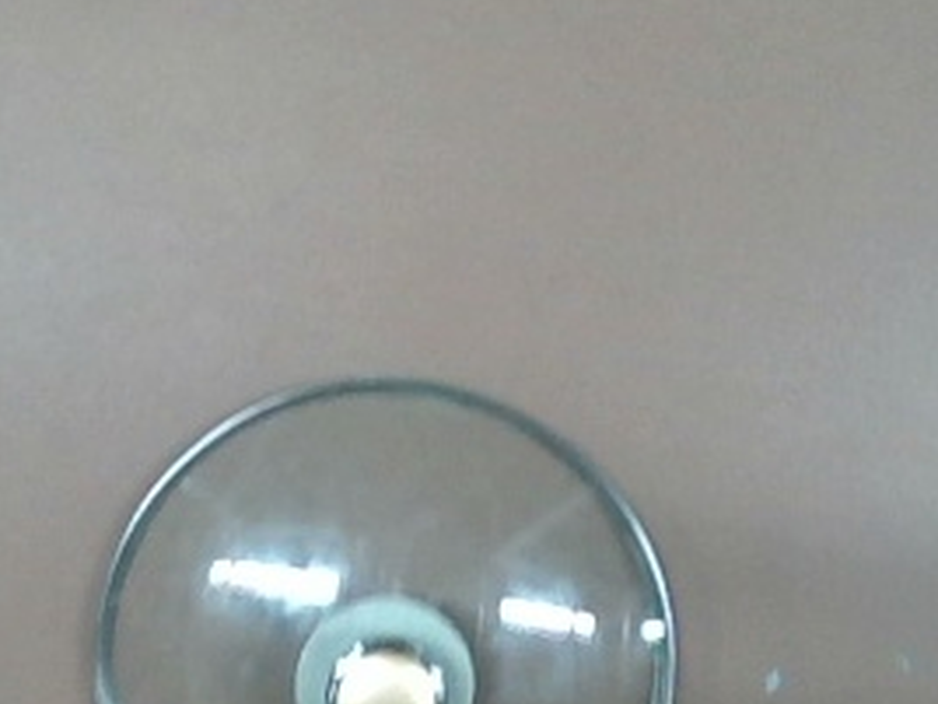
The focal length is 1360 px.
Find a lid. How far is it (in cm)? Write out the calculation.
Position in the image: (390, 618)
Opposite edges: (99, 661), (673, 661)
Span in pixels = 673 − 99 = 574 px
True span ≈ 24.1 cm
Distance from the camera = focal length × true span ÷ span in pixels = 1360 × 24.1 ÷ 574 = 57.1 cm
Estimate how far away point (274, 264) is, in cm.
56.3
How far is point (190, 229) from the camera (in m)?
0.56
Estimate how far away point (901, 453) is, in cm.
55.9
